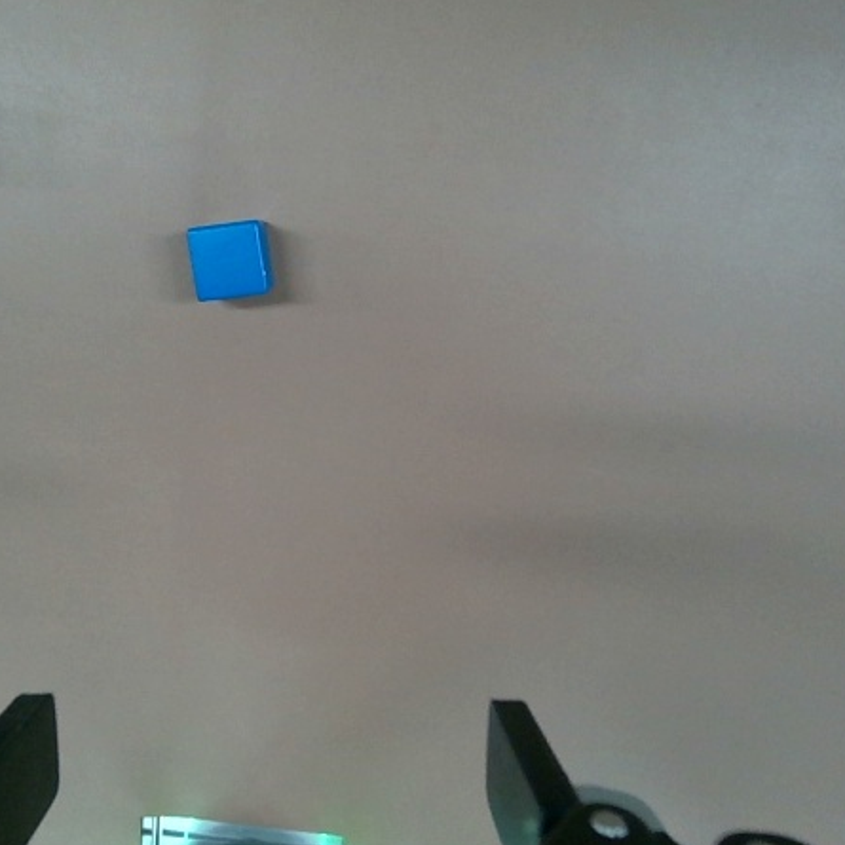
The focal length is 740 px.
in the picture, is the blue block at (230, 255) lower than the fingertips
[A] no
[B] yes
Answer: [A]
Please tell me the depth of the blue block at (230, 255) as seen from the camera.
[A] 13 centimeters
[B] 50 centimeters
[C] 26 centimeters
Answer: [B]
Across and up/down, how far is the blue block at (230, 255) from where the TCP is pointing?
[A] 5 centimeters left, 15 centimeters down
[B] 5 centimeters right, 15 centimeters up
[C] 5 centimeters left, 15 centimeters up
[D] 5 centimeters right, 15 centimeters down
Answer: [C]
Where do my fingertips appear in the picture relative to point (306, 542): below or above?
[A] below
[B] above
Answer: [A]
